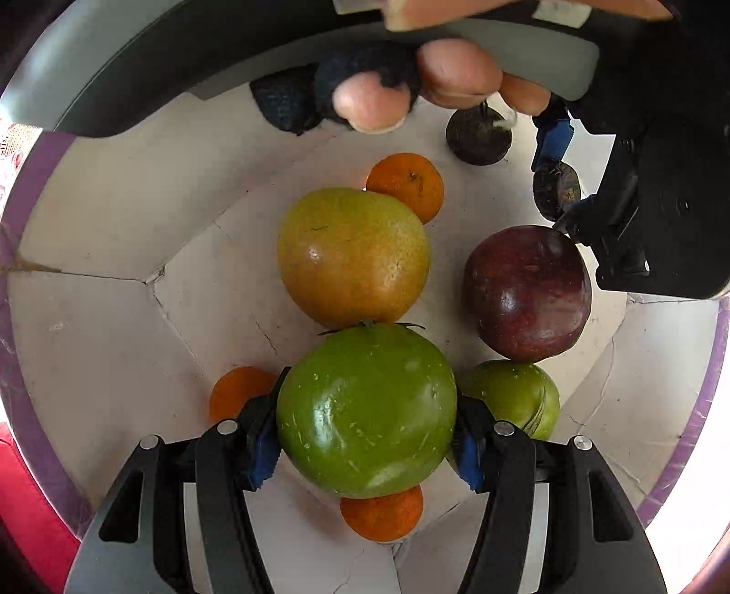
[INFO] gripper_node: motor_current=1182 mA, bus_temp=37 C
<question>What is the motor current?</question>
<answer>The motor current is 1182 mA.</answer>
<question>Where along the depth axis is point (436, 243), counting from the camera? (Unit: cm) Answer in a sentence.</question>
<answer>I'd estimate 15.0 centimetres.</answer>
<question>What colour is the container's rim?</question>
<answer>Purple</answer>
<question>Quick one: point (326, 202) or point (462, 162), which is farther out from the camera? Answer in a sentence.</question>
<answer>It would be point (462, 162).</answer>
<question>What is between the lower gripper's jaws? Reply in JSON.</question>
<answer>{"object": "large green tomato", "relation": "between", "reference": "lower gripper jaws"}</answer>
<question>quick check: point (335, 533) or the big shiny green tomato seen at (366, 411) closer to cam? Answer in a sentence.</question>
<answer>The big shiny green tomato seen at (366, 411) is closer to the camera.</answer>
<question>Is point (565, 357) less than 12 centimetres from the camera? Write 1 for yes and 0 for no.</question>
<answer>0</answer>
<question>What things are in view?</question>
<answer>A pale container holds several round fruits in green, orange, yellowish and dark red, plus two small dark round items, with gripper jaws and a person's fingers also visible.</answer>
